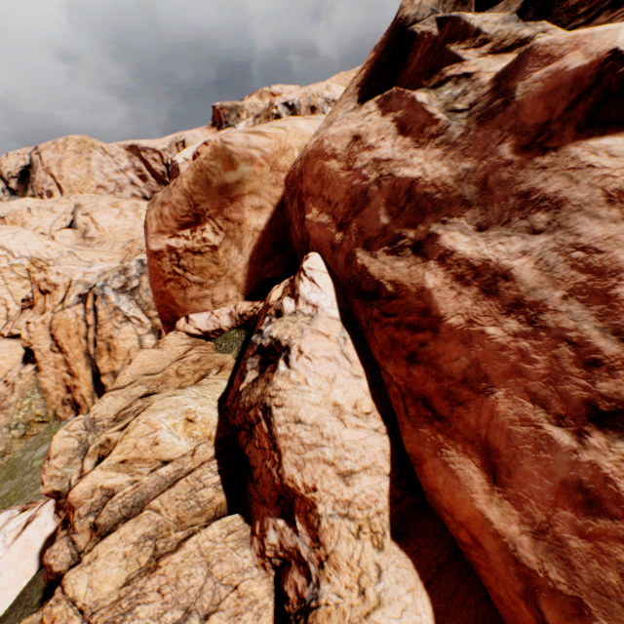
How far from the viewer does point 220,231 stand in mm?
5125

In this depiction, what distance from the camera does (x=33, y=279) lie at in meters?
22.0

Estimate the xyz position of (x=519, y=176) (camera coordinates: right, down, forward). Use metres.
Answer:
(1.59, -1.03, 2.39)

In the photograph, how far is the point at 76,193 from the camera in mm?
74875

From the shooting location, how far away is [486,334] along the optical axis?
2.22 m

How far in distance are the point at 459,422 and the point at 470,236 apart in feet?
4.80

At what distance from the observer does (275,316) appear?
3525 mm

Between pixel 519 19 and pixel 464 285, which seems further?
pixel 519 19

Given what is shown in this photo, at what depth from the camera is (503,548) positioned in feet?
6.47

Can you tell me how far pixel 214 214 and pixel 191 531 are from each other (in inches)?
170

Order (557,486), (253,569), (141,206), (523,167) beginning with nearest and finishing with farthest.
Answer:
(557,486), (523,167), (253,569), (141,206)

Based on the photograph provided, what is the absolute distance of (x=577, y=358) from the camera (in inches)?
73.5

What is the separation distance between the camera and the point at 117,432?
3.72 metres

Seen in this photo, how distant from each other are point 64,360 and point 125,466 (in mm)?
20719

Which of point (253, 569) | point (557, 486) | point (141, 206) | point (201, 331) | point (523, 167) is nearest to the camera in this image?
point (557, 486)

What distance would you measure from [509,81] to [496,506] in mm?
3256

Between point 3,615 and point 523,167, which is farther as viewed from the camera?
point 3,615

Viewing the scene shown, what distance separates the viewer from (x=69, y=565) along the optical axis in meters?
3.41

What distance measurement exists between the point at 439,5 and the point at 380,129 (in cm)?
196

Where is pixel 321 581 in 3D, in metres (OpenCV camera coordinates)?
(0.08, 2.23, 2.58)

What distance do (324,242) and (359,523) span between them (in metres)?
2.90

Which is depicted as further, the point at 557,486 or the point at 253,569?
the point at 253,569

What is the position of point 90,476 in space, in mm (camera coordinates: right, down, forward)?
(-2467, 1828, 3471)
